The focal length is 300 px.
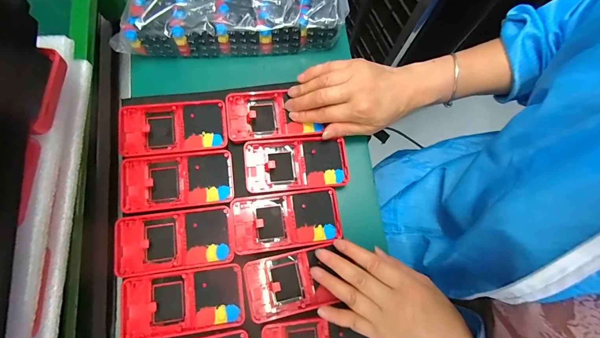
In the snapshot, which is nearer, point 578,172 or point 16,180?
point 16,180

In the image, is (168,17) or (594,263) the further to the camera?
(168,17)

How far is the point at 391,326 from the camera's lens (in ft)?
0.971

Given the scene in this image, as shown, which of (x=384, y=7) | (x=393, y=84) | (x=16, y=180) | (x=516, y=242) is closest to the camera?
(x=16, y=180)

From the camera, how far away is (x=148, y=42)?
367 millimetres

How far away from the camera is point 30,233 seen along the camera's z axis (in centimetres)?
18.8

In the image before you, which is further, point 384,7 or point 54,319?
point 384,7

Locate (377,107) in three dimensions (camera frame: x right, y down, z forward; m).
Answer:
(0.088, -0.070, 0.344)

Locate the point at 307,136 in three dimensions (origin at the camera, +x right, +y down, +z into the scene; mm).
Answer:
(9, -40, 368)

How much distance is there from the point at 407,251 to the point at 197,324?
0.884ft

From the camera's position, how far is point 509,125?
28.6 centimetres

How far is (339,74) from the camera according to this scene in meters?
0.346

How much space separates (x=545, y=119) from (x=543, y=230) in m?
0.096

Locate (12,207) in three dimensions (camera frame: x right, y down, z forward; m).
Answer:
(-0.175, 0.023, 0.180)

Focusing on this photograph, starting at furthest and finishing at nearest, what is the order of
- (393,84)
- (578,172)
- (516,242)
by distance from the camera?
(393,84)
(516,242)
(578,172)

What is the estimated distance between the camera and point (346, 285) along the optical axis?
31.3 cm

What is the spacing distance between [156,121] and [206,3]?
0.542 ft

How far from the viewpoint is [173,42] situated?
375 millimetres

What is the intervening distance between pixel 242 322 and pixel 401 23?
0.667m

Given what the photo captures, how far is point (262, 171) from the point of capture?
1.182 feet

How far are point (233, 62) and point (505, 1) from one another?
702mm

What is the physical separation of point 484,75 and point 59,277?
466mm

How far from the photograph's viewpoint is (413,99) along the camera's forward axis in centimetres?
36.4
